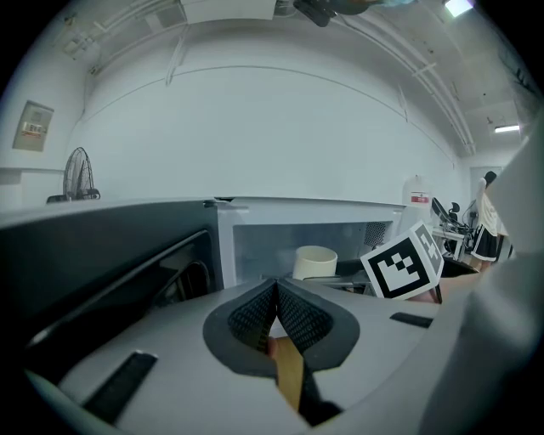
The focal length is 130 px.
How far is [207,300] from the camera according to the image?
0.066m

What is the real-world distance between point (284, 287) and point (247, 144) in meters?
0.289

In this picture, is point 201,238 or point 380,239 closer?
point 201,238

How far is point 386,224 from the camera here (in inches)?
7.88

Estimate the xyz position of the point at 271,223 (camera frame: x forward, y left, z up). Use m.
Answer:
(0.140, 0.001, -0.008)

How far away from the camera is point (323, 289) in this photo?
0.078 meters

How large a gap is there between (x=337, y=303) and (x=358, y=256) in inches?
10.71

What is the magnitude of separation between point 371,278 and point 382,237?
14.7cm

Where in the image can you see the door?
(93, 254)

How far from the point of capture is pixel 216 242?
0.113m

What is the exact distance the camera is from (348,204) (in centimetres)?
15.6

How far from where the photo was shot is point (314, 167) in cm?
29.6

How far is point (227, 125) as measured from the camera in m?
0.254

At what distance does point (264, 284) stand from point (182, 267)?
6.3 cm

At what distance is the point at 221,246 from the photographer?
0.130 meters

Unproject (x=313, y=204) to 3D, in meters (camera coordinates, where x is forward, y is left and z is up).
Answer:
(0.145, -0.047, 0.014)

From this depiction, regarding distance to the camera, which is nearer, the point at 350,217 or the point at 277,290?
the point at 277,290

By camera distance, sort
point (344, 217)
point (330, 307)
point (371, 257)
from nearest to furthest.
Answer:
point (330, 307) < point (371, 257) < point (344, 217)
